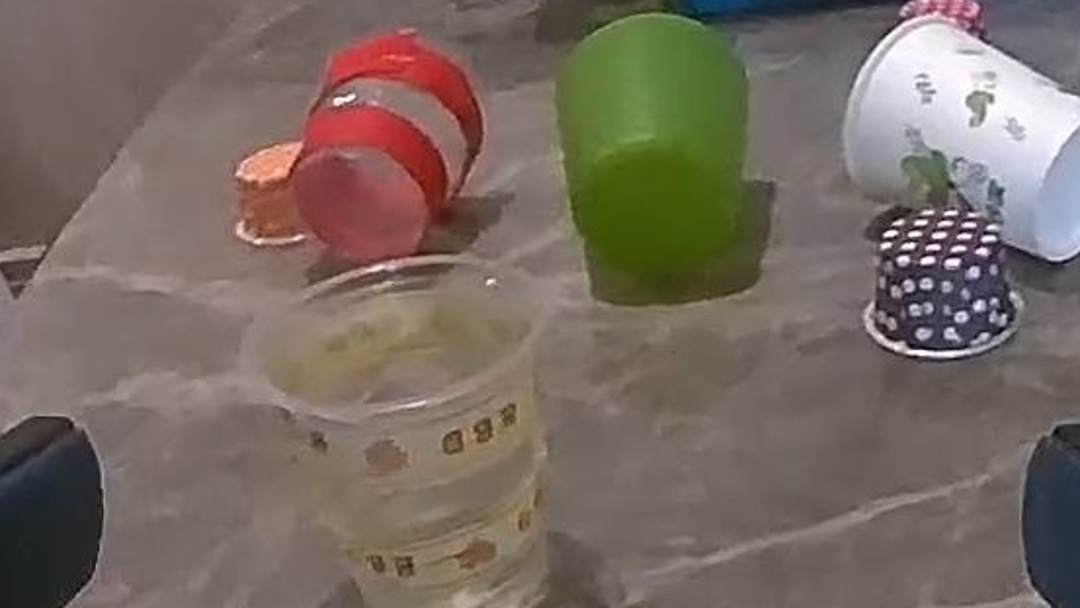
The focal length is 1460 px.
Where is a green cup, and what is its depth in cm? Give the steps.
Location: (653, 145)
Edges: (561, 165), (746, 152)
Apparent span = sqrt((746 - 561)^2 + (165 - 152)^2) = 185 px
Real span: about 6.2 cm
Depth = focal length * real span / apparent span = 1460 * 6.2 / 185 = 48.9 cm
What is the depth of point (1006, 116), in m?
0.45
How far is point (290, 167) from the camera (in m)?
0.58
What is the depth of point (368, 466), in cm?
31.7
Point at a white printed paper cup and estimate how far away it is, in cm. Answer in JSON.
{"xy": [985, 126], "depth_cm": 45.0}
